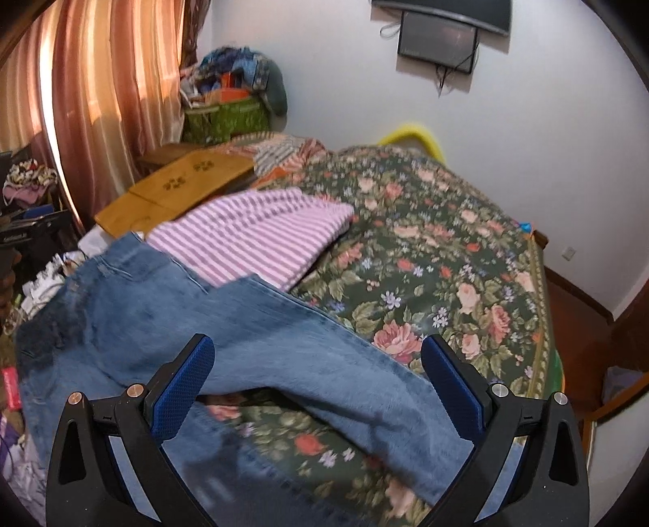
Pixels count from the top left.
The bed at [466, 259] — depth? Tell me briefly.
35.8 centimeters from the camera.
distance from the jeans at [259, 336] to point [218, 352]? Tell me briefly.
4.6 centimeters
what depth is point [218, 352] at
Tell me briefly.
Somewhere near 21.7 centimeters.
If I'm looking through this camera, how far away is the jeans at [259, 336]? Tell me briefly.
Looks like 24.2 centimeters.
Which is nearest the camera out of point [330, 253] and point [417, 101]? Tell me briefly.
Point [330, 253], by the look of it.
